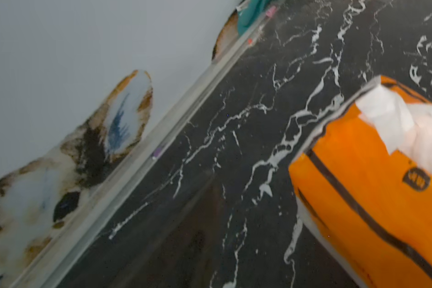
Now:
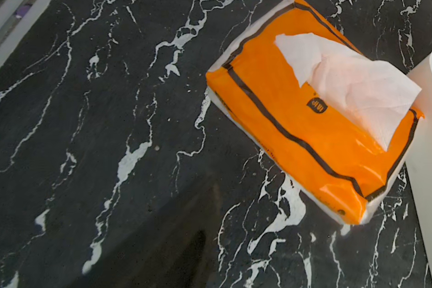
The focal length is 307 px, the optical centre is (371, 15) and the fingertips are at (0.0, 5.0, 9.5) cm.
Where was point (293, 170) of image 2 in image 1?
out of view
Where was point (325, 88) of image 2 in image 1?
[428, 165]
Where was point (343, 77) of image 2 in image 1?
out of view
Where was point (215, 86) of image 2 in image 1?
[297, 181]
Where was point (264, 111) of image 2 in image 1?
[352, 203]
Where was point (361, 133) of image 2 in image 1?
out of view
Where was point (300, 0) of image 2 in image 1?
[386, 79]
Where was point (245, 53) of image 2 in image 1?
[328, 134]
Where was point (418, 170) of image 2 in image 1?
out of view
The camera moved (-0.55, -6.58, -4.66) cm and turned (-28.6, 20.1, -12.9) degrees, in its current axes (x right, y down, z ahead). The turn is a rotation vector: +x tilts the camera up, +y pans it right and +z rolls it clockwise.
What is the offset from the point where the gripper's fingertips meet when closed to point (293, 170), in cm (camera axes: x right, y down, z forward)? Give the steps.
Match in image 1: out of view, so can't triangulate
Estimated depth ~ 21.4 cm
Right of the camera ~ -5.4 cm
Down from the camera ~ 10.1 cm
Offset = (right, down, depth) - fingertips = (-5.4, 10.1, 21.4) - (0.0, 5.0, 9.5) = (-5.4, 5.1, 11.9) cm
Between the fingers? no
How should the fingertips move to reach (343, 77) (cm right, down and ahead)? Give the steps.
Match in image 1: out of view, so can't triangulate
Estimated depth ~ 22.7 cm
Right of the camera ~ -2.1 cm
Down from the camera ~ 4.3 cm
Offset = (right, down, depth) - fingertips = (-2.1, 4.3, 22.7) - (0.0, 5.0, 9.5) = (-2.1, -0.7, 13.2) cm
Between the fingers? no
